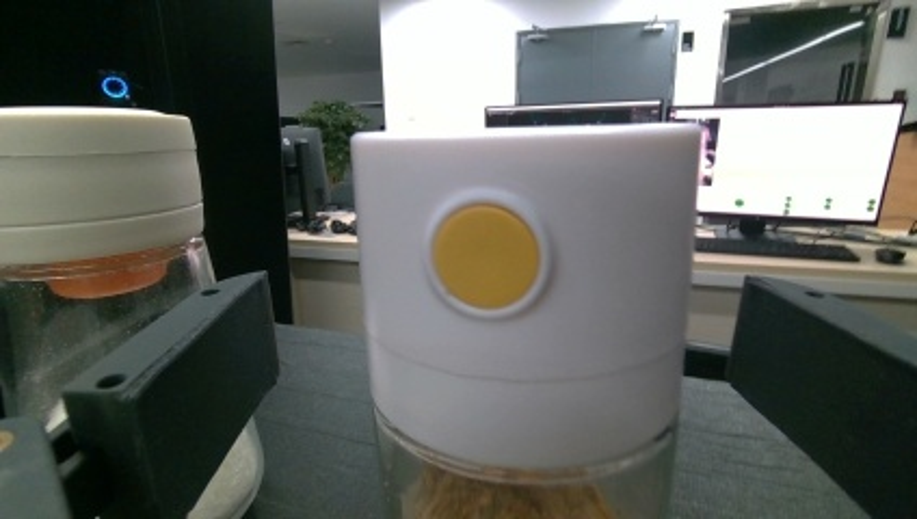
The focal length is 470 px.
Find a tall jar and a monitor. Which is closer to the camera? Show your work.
Tall jar: at (102, 247), depth ≈ 13.2 cm
Monitor: at (794, 167), depth ≈ 140.5 cm
Compare the depths: 13.2 < 140.5
Closer to the camera: tall jar
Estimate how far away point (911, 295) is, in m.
1.106
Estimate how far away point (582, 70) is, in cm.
303.9
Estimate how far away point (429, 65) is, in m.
3.625
